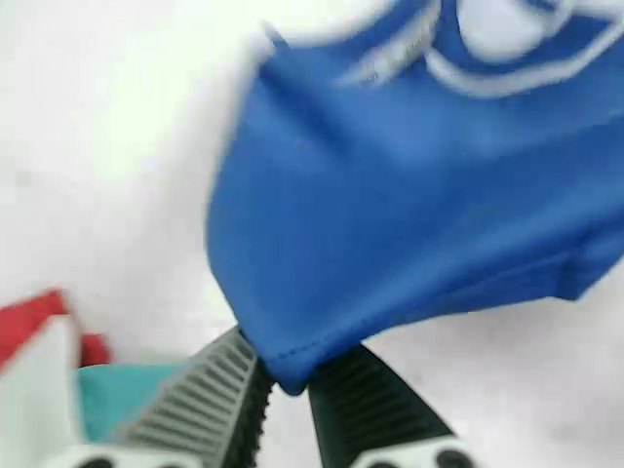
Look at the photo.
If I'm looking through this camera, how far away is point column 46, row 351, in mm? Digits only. 278
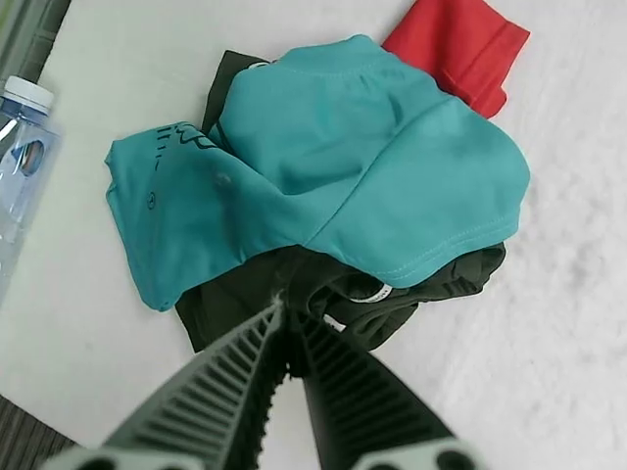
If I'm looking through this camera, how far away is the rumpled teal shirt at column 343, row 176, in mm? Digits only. 224
